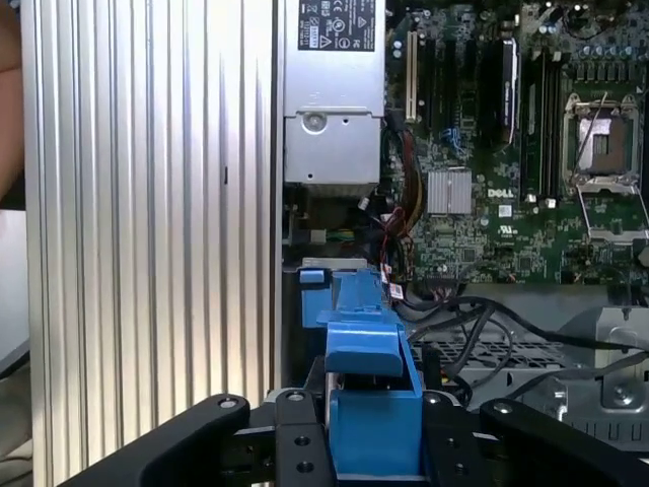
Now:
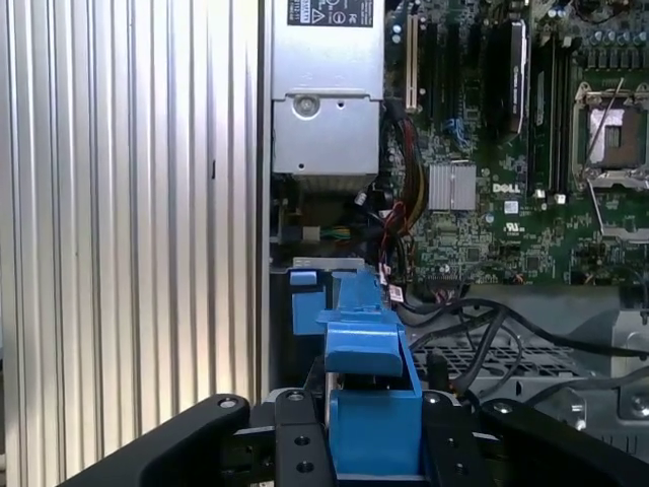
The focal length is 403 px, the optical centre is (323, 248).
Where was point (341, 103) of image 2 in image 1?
[346, 120]
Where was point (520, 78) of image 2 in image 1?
[511, 92]
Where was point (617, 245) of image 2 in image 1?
[605, 246]
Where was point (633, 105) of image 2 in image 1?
[619, 114]
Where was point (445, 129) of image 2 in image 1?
[443, 137]
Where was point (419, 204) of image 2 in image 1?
[417, 209]
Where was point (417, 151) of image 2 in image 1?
[415, 160]
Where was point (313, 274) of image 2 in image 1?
[321, 273]
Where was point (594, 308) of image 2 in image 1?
[584, 306]
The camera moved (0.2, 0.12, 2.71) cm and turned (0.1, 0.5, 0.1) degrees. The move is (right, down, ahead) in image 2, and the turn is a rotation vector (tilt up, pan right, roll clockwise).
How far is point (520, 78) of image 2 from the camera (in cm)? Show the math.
Match in image 1: (511, 92)
Lens distortion: small
Corrected for the turn = (511, 92) rotated by (-0.1, -0.5, -0.1) degrees = (506, 93)
Shift in y = 93 - 78 = 15 px
Pixels from centre = 93 - 248 = -155 px
Depth = (focal length * move down - pixels from centre * move ahead) / shift = (403 * 0.12 - (-155) * 2.71) / 15 = (48.36 - (-420.05)) / 15 = 468.41 / 15 = 31.2 cm
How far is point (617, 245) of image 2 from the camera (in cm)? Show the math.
Match in image 1: (605, 246)
Lens distortion: small
Corrected for the turn = (605, 246) rotated by (-0.1, -0.5, -0.1) degrees = (600, 246)
Shift in x = 600 - 617 = -17 px
Pixels from centre = 600 - 323 = 277 px
Depth = (focal length * move right - pixels from centre * move ahead) / shift = (403 * 0.2 - 277 * 2.71) / (-17) = (80.6 - 750.67) / (-17) = -670.07 / (-17) = 39.4 cm
